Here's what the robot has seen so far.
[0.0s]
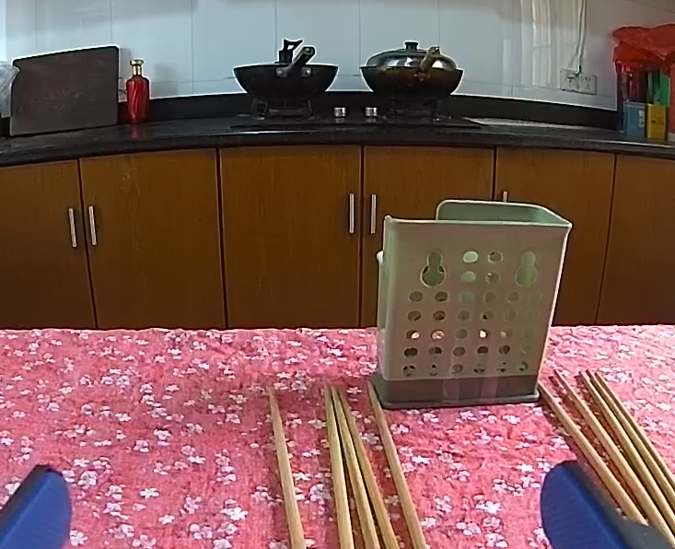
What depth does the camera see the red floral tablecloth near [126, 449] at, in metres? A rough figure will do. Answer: 0.3
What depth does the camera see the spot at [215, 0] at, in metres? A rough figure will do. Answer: 1.8
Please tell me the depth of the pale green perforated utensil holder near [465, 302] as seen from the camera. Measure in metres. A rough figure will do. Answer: 0.4
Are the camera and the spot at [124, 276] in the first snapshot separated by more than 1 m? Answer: yep
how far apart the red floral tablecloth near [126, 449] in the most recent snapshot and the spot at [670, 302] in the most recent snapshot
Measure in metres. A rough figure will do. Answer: 1.9
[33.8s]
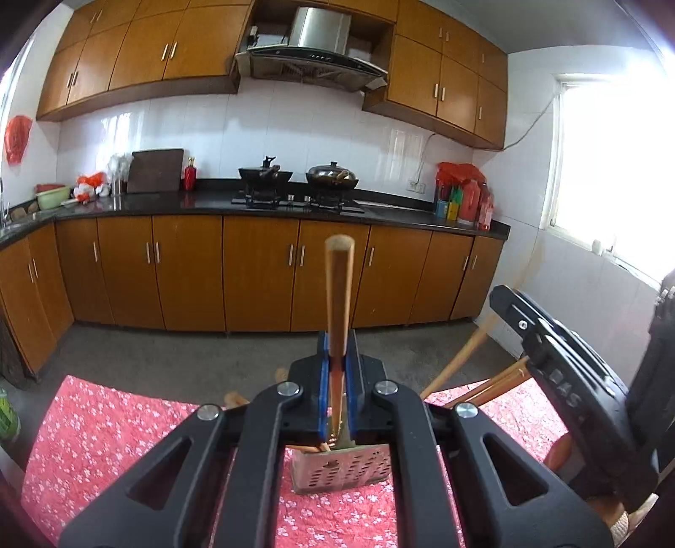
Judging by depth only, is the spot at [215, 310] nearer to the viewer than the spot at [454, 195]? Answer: yep
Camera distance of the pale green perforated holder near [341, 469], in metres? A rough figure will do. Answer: 0.2
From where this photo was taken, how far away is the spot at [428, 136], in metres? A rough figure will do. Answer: 1.8
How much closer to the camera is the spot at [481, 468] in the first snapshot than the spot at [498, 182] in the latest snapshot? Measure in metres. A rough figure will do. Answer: 1.4
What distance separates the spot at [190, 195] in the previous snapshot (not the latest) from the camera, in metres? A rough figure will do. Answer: 1.4
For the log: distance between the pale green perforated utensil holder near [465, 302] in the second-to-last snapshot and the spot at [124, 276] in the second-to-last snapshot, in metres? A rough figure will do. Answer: 1.3
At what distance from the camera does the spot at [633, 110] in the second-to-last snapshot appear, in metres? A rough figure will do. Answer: 1.9
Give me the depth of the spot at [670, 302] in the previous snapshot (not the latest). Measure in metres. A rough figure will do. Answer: 1.7
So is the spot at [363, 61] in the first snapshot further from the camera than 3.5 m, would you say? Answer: nope
